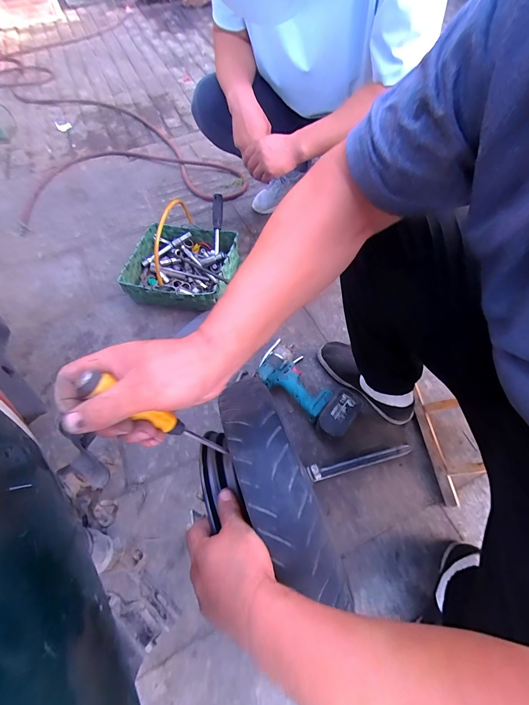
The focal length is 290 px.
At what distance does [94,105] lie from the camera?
176.8cm

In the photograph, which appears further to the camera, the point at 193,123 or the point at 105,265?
the point at 193,123

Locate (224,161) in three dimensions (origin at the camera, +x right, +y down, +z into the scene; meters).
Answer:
(-0.198, -0.940, 1.423)

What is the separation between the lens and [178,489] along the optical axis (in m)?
0.654

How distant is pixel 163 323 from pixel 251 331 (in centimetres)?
70.1

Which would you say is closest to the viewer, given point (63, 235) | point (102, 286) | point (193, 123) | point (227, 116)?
point (227, 116)

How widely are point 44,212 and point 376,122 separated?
1.416 metres

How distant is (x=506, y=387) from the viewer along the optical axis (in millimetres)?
319

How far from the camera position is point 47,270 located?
1.048m

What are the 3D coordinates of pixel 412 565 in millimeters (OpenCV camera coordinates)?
(294, 422, 576)

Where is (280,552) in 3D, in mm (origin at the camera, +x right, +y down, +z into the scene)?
(16, 201, 292)

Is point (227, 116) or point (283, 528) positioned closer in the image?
point (283, 528)

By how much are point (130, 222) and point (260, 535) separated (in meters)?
1.237

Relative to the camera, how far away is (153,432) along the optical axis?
0.869 feet

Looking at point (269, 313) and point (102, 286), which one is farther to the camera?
point (102, 286)

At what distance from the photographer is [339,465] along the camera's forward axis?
659mm

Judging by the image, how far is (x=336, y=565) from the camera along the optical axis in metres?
0.304

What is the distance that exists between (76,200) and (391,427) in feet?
4.924

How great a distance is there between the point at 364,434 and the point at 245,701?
0.520m

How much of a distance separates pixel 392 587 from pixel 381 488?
172mm

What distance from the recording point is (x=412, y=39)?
0.552 meters

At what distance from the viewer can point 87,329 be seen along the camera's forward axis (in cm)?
90.4

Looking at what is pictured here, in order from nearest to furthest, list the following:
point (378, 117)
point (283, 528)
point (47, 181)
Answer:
1. point (378, 117)
2. point (283, 528)
3. point (47, 181)
